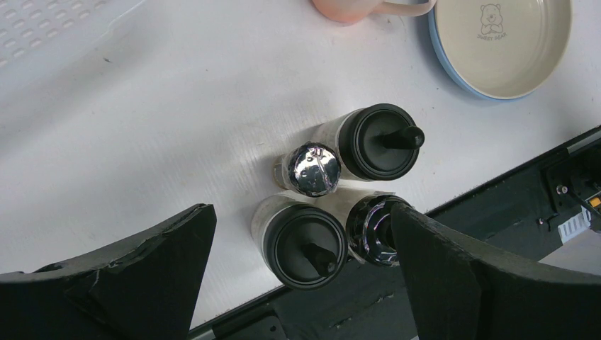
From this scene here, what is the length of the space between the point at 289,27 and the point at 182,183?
0.199 m

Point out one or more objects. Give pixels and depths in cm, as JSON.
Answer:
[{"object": "shiny-lidded jar", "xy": [370, 230], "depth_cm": 23.2}, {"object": "black-lidded jar", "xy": [304, 244], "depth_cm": 22.1}]

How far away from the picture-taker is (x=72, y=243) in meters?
0.279

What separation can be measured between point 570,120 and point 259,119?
45.0cm

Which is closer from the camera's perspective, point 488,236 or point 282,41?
point 282,41

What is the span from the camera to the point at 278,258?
217 mm

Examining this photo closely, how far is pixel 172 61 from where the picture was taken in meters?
0.300

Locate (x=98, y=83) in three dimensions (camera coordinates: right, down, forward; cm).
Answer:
(-19.2, -8.3, 28.3)

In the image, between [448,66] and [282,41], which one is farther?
[448,66]

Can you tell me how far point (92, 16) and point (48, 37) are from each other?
0.041 metres

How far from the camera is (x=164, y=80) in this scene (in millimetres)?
298

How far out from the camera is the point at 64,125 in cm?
27.6

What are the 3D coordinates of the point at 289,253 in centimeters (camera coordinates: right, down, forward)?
(-1.0, 5.7, 21.8)

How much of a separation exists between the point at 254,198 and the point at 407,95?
0.219 metres

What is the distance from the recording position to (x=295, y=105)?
33.4cm

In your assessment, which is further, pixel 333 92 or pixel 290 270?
pixel 333 92

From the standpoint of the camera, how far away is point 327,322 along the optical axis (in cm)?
34.7

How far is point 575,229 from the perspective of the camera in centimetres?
44.0
